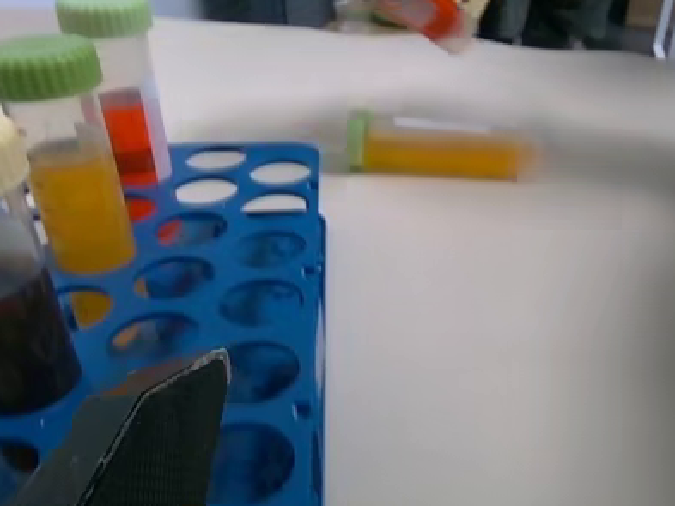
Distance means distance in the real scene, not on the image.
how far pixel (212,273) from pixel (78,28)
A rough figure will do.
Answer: I get 11 centimeters.
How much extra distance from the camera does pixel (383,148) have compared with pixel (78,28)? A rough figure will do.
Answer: The gap is 13 centimeters.
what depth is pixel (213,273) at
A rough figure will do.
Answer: Somewhere near 25 centimeters.
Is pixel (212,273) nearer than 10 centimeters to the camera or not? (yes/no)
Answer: no
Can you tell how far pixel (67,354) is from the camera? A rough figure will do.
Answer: Somewhere near 20 centimeters.
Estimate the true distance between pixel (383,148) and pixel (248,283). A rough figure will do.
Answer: The distance is about 19 centimeters.
